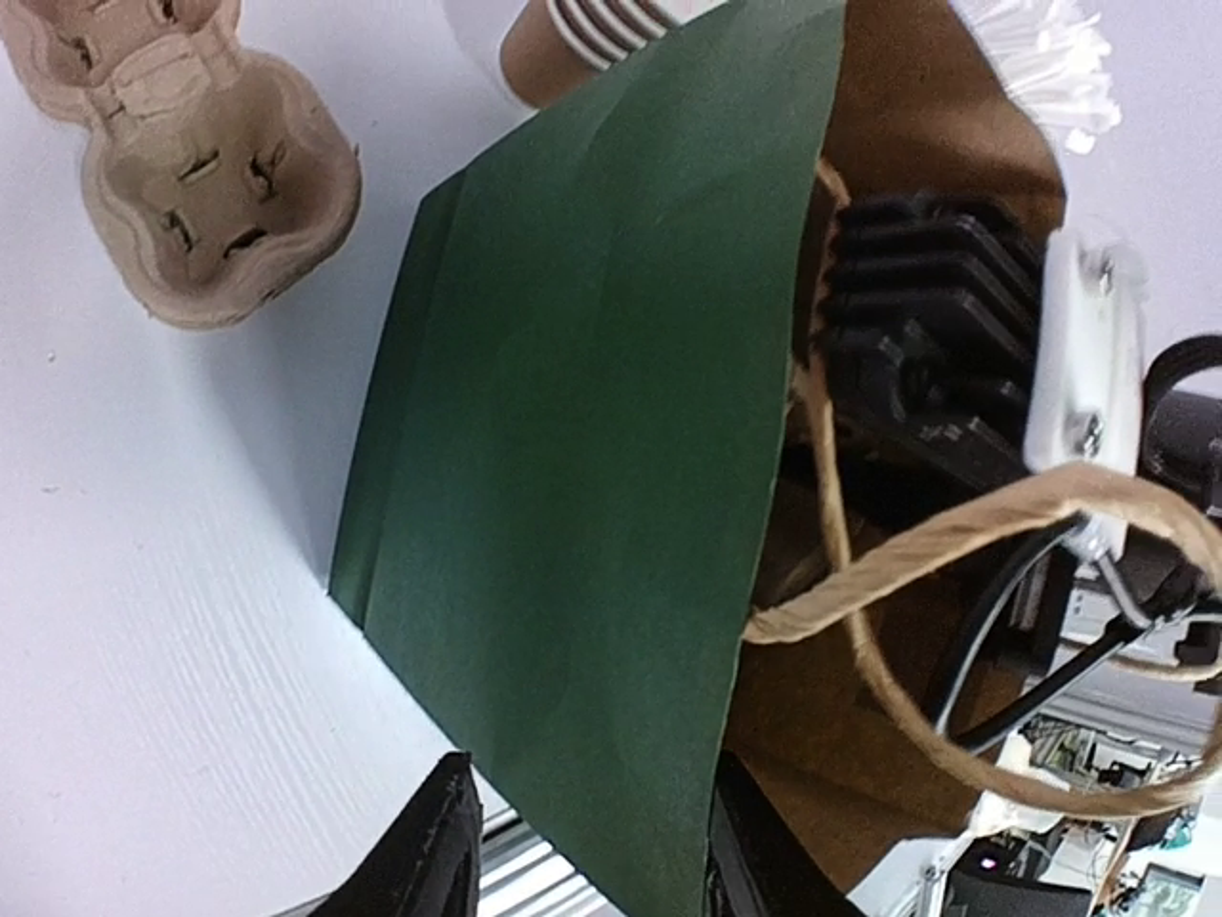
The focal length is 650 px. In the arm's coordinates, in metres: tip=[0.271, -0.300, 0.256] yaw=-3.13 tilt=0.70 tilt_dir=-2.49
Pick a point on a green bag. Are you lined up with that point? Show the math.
Green bag: pixel (646, 220)
Spot straight below the gripper: (309, 534)
Offset right in the picture ≈ 0.029 m
Offset up in the picture ≈ 0.097 m
Picture right, in the arm's axes = (cos(yaw), sin(yaw)) = (cos(-3.13), sin(-3.13)) = (-1.000, -0.012)
Picture up, in the arm's axes = (-sin(yaw), cos(yaw)) = (0.012, -1.000)
Move = offset right × picture right + offset up × picture up = 0.029 × (-1.000, -0.012) + 0.097 × (0.012, -1.000) = (-0.028, -0.097) m
Goal = tip + move = (0.271, -0.300) + (-0.028, -0.097) = (0.243, -0.397) m
Length of the move = √((-0.028)² + (-0.097)²) = 0.101 m
Lined up (within 0.02 m)? 0.101 ≥ 0.02, so no
